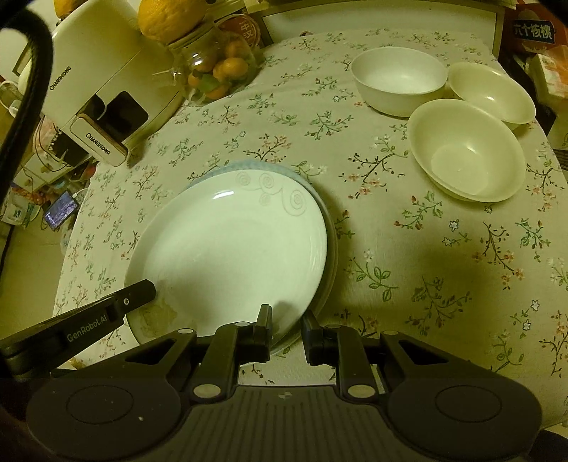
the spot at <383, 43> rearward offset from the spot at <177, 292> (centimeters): 12
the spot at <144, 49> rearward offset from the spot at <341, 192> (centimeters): 5
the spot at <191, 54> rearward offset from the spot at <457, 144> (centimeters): 8
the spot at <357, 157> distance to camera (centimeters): 25
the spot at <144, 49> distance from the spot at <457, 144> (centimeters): 47
